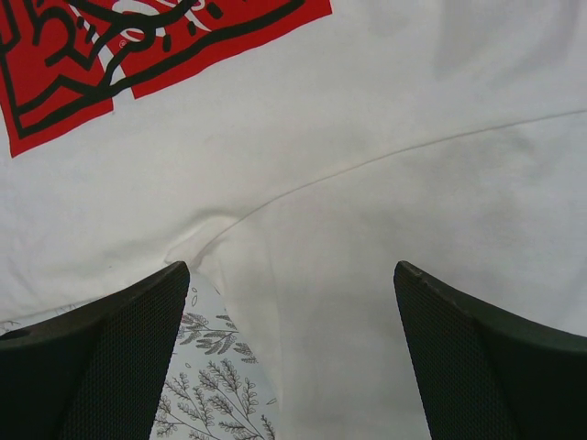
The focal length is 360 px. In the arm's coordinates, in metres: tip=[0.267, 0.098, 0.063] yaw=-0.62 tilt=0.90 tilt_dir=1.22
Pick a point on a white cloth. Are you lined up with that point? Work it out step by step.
White cloth: at (396, 130)
Spot straight below the gripper: (323, 256)
Offset right in the picture ≈ 0.038 m
Offset up in the picture ≈ 0.067 m
Picture right, in the arm's axes = (cos(yaw), sin(yaw)) = (cos(-0.62), sin(-0.62)) = (0.814, -0.581)
Picture up, in the arm's axes = (-sin(yaw), cos(yaw)) = (0.581, 0.814)
Move = offset right × picture right + offset up × picture up = 0.038 × (0.814, -0.581) + 0.067 × (0.581, 0.814) = (0.070, 0.032) m
Goal = tip + move = (0.267, 0.098) + (0.070, 0.032) = (0.337, 0.130) m
Length of the move = √(0.070² + 0.032²) = 0.077 m
Lined up (within 0.02 m)? 0.077 ≥ 0.02, so no
